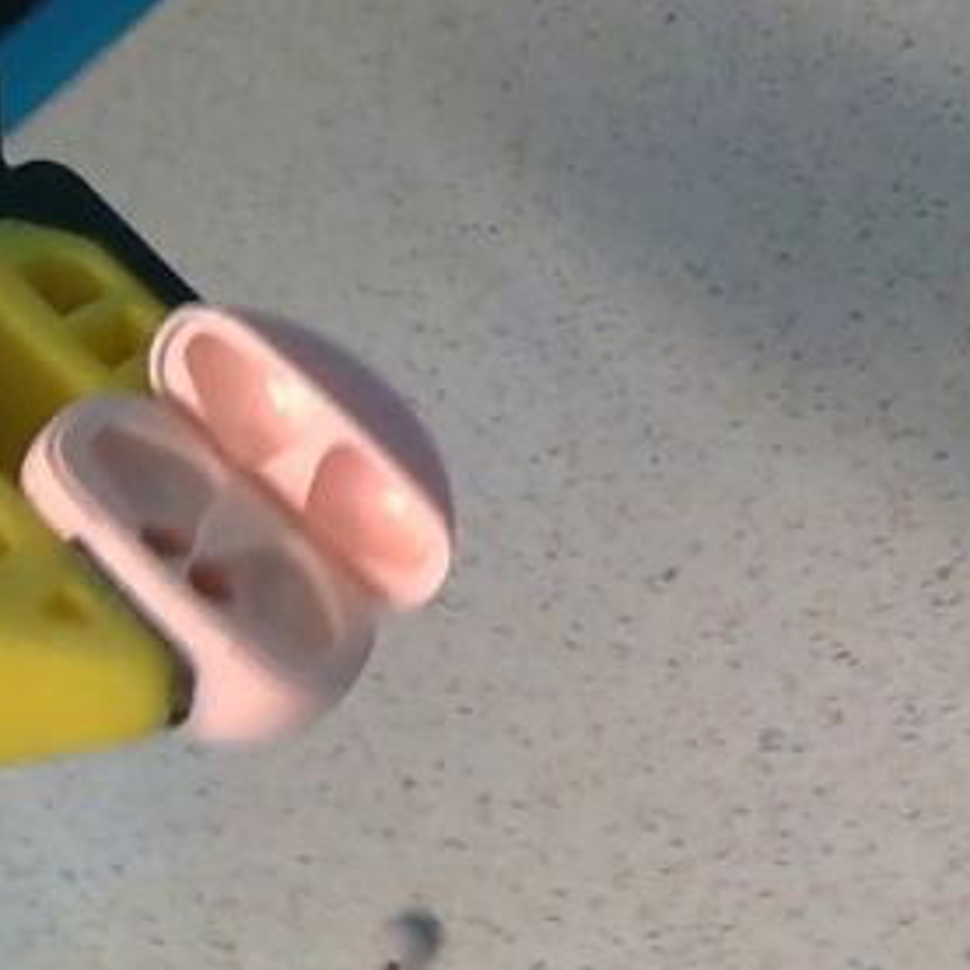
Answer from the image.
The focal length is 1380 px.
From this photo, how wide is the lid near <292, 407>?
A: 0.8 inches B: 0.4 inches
A
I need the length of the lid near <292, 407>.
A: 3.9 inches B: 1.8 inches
B
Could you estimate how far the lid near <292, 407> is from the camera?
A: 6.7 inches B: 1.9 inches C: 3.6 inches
A
